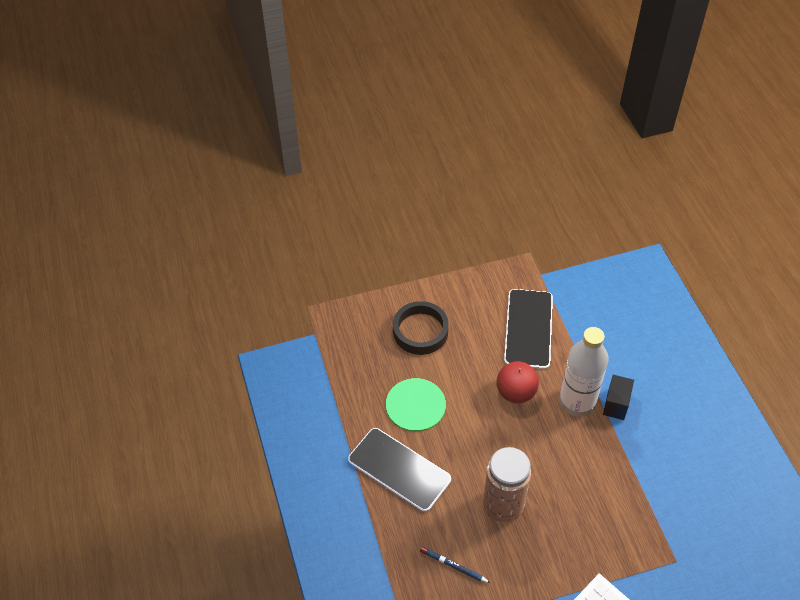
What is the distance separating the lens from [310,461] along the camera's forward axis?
5.436ft

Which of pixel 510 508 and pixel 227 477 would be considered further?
pixel 227 477

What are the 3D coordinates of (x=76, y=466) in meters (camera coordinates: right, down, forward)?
(-0.795, 0.409, 2.583)

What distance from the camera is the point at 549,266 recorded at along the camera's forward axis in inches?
115.74

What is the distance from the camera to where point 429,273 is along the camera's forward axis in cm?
292.8

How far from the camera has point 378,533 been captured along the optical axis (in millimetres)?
1583

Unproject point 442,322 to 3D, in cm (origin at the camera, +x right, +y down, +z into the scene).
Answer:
(7.2, 3.8, 179.2)

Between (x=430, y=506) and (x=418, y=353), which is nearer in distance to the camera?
(x=430, y=506)

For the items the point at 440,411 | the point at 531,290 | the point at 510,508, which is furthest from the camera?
the point at 531,290

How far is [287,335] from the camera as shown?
110.57 inches

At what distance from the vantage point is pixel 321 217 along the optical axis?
3.05 meters

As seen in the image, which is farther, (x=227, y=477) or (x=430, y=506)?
(x=227, y=477)

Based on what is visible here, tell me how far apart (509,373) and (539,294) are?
0.698 ft

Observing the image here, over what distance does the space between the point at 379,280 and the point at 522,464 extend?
1459 mm

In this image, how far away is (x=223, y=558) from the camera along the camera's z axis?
2.44 m

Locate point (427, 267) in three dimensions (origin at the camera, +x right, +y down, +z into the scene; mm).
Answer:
(77, -91, 2941)

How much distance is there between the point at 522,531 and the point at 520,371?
0.829 feet

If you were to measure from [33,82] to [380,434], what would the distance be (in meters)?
2.27

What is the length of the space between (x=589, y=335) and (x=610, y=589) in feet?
1.21

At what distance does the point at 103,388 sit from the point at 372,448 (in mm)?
1280

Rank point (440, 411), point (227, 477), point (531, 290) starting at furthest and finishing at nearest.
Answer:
1. point (227, 477)
2. point (531, 290)
3. point (440, 411)

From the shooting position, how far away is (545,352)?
1763mm

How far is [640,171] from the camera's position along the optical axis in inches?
124.01
